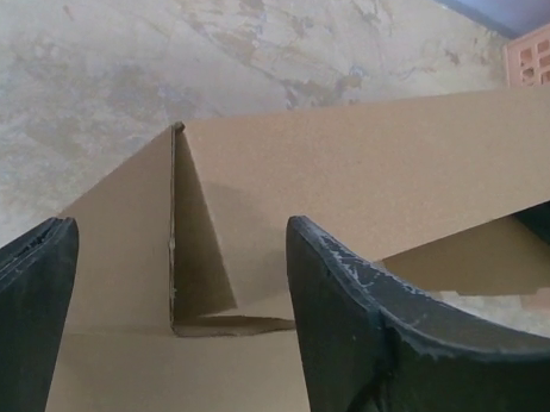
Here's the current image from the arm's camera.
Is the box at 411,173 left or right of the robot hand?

Right.

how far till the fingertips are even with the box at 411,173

0.04 metres.

